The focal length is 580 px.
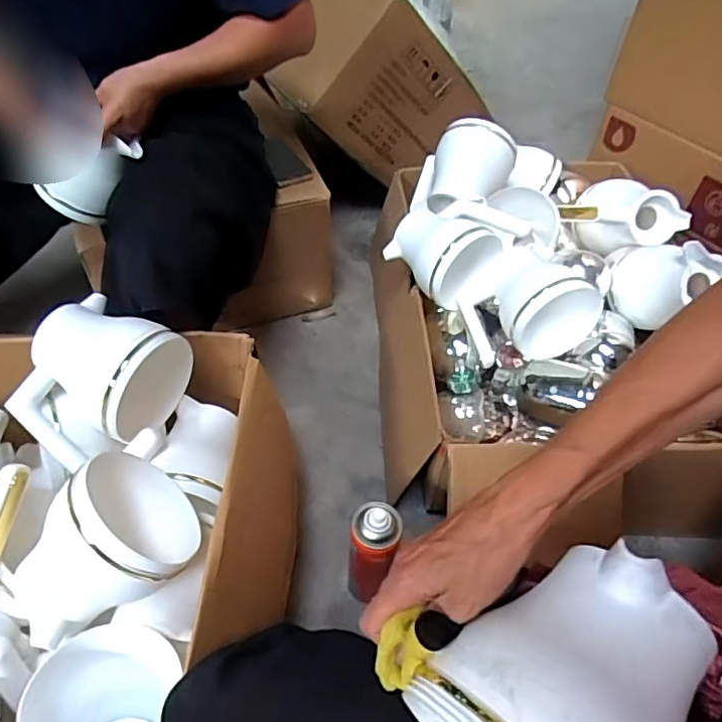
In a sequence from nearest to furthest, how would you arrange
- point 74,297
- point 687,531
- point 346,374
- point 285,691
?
1. point 285,691
2. point 687,531
3. point 346,374
4. point 74,297

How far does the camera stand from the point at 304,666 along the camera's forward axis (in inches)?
16.79

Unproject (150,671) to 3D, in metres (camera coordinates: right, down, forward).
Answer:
(-0.218, 0.320, 0.583)

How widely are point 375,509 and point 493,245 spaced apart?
44.0 centimetres

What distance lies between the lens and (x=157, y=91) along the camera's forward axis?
0.79m

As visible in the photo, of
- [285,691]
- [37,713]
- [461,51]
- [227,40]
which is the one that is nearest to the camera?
[285,691]

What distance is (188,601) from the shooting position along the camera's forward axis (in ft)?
1.93

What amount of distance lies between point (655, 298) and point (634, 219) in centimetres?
16.3

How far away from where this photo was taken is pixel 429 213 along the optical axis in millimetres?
973

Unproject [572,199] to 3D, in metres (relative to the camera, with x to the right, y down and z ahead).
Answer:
(0.391, -0.300, 1.127)

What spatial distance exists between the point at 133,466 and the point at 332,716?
320 mm

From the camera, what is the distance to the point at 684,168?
43.95 inches

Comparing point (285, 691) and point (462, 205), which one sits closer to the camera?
point (285, 691)

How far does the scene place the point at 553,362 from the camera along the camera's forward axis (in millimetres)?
885

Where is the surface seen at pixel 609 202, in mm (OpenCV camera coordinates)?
(437, -280, 1075)

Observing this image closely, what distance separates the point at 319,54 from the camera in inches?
39.89

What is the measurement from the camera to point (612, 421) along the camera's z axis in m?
0.35

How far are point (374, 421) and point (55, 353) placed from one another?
0.58 m

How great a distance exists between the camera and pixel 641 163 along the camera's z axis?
1161mm

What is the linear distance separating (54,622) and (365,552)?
35.4 cm

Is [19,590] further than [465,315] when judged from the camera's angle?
No

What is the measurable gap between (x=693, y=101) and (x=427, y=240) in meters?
0.58
